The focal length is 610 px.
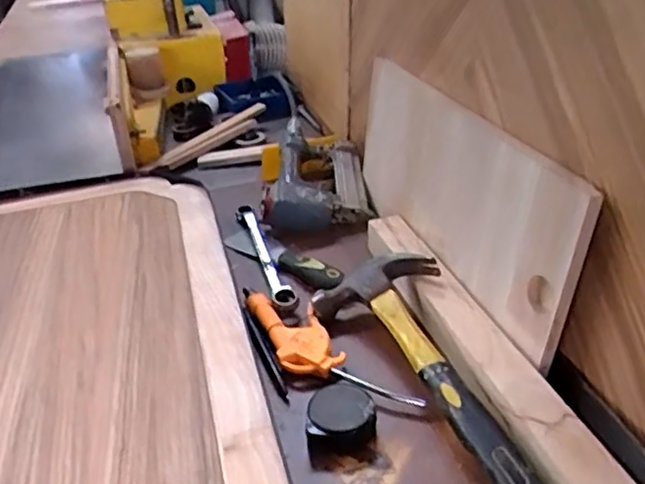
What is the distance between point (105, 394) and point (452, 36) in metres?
0.45

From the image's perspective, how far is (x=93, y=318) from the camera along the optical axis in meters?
0.62

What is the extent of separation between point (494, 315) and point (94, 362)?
0.38 metres

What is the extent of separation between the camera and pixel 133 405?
0.52 meters

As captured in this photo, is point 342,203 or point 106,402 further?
point 342,203

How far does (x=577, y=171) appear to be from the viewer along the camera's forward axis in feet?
1.61

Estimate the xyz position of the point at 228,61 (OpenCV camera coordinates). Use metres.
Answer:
(-0.186, -0.357, 1.206)

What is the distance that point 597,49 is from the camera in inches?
13.89

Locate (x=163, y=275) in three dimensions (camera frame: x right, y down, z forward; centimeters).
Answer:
(-17.5, 3.7, 67.1)

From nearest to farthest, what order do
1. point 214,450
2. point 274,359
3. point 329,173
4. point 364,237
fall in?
point 214,450, point 274,359, point 364,237, point 329,173

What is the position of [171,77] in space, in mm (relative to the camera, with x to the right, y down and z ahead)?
(-297, -324, 1196)

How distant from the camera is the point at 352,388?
0.55m

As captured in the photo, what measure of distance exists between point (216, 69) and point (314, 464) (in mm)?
888

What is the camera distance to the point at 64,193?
2.766ft

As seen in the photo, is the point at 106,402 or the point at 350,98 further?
the point at 350,98

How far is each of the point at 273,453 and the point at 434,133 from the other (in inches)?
15.13

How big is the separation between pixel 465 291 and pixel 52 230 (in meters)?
0.52

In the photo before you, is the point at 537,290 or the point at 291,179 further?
the point at 291,179

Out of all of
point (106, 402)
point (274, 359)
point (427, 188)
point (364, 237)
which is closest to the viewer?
point (106, 402)

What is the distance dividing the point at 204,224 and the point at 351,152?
0.27 metres

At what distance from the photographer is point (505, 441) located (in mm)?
481

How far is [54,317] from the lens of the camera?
0.62 metres

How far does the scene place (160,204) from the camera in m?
0.81
